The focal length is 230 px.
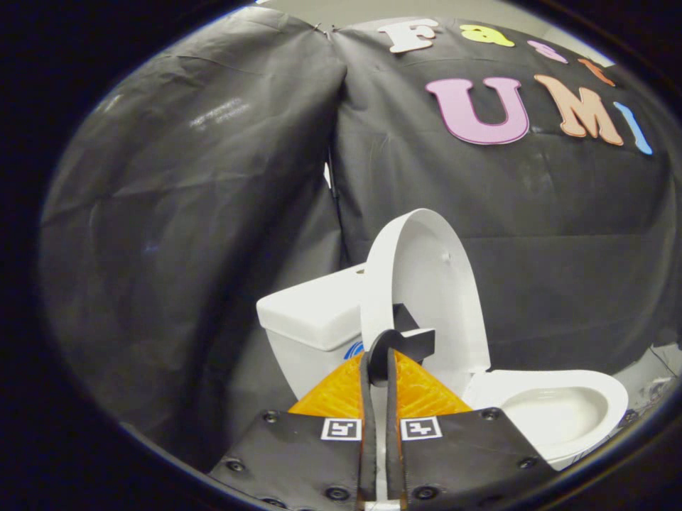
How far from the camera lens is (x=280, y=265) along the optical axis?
0.482 metres

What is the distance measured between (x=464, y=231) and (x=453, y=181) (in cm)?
16.6

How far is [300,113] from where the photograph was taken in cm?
48.0

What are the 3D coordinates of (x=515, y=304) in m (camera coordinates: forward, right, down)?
(0.528, 0.504, 0.163)

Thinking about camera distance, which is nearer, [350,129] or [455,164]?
[455,164]

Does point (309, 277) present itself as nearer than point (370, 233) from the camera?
Yes

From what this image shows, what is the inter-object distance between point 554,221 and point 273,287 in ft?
2.460

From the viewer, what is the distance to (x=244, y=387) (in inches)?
13.51

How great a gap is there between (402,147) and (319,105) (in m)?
0.284

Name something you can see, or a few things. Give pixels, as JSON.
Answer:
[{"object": "cistern", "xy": [312, 313]}, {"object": "bowl", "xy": [558, 408]}, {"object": "toilet lid", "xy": [421, 284]}]

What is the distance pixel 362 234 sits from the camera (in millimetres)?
649

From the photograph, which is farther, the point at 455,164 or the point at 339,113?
the point at 339,113

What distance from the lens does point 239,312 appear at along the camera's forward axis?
1.251ft

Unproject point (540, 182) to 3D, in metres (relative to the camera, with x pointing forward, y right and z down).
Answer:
(0.438, 0.535, -0.248)

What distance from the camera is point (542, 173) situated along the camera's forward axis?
1.402 feet

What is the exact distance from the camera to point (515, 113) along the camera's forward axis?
405 mm

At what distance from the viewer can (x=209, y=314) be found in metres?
0.329

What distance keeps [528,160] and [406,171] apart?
0.368 metres
